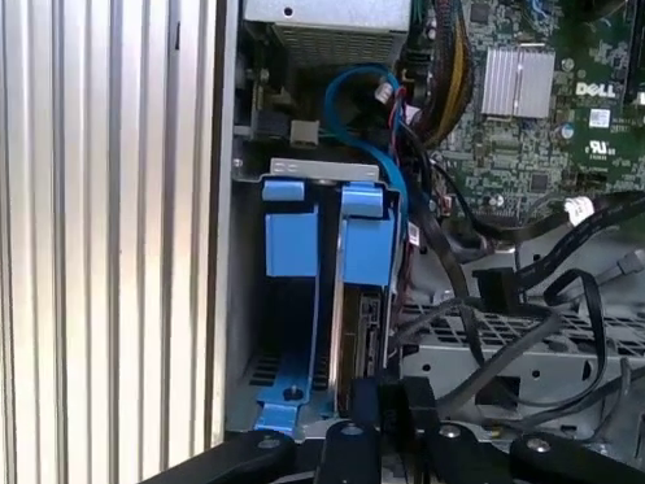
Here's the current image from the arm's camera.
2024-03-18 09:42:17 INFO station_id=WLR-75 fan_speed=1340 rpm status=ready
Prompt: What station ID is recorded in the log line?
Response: The recorded station ID is WLR-75.

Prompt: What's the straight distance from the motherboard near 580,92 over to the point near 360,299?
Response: About 22.3 centimetres

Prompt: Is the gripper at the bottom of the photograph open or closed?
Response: The gripper appears to be nearly closed, with only a narrow gap between its jaws.

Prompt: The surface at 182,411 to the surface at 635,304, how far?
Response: About 34.7 centimetres

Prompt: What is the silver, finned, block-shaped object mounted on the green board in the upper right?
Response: A heat sink.

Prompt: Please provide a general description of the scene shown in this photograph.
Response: The photograph looks down into an opened computer chassis containing blue brackets, numerous cables and a green circuit board. A ridged, pale metallic surface occupies the left side. Black parts of a gripper are visible along the bottom edge.

